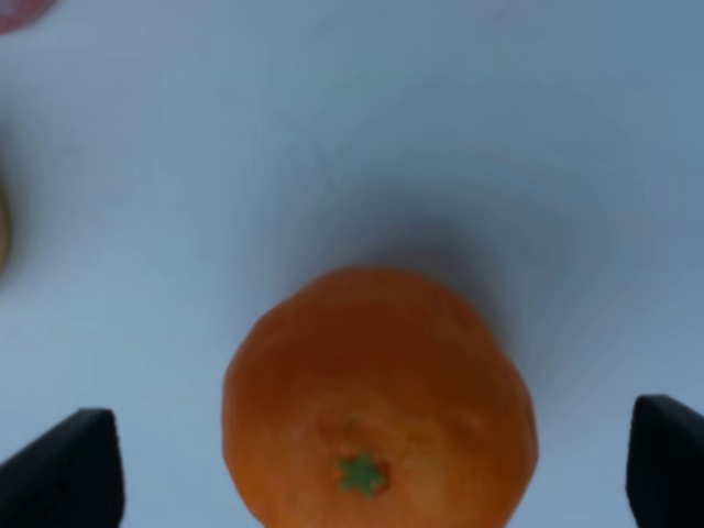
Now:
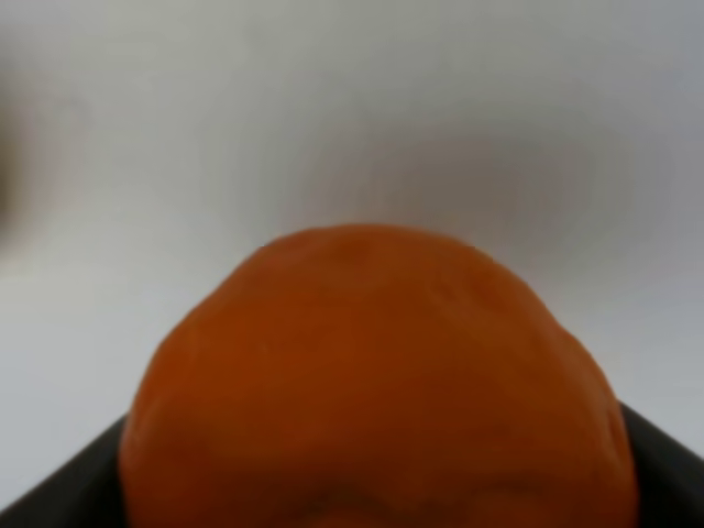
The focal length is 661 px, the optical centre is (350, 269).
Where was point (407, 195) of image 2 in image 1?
[347, 217]
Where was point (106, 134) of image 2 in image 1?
[96, 179]
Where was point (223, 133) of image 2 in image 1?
[190, 172]
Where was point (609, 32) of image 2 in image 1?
[500, 69]
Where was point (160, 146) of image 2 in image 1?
[139, 187]
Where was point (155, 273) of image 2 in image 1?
[140, 296]
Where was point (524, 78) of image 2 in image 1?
[433, 112]
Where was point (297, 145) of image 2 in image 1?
[251, 179]
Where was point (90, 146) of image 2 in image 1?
[84, 190]
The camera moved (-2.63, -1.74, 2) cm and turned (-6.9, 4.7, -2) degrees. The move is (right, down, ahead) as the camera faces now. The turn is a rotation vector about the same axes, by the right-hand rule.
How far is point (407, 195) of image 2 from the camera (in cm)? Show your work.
Match in image 1: (347, 217)
Lens distortion: small
With the camera's turn undone = (347, 217) rotated by (6.9, -4.7, 2) degrees = (295, 134)
Shift in x = 295 - 407 = -112 px
Pixels from centre = 295 - 350 = -55 px
Depth = (focal length × move right - pixels from centre × move ahead) / shift = (661 × (-2.63) - (-55) × 2) / (-112) = (-1738.43 - (-110)) / (-112) = -1628.43 / (-112) = 14.5 cm
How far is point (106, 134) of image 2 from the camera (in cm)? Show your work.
Match in image 1: (96, 179)
Lens distortion: small
With the camera's turn undone = (96, 179) rotated by (6.9, -4.7, 2) degrees = (29, 81)
Shift in x = 29 - 106 = -77 px
Pixels from centre = 29 - 350 = -321 px
Depth = (focal length × move right - pixels from centre × move ahead) / shift = (661 × (-2.63) - (-321) × 2) / (-77) = (-1738.43 - (-642)) / (-77) = -1096.43 / (-77) = 14.2 cm
